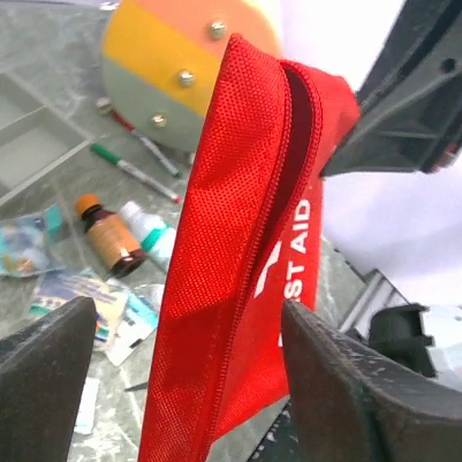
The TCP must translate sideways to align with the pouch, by 0.4 inches right.
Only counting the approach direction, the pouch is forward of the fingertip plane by 1.0 inches.
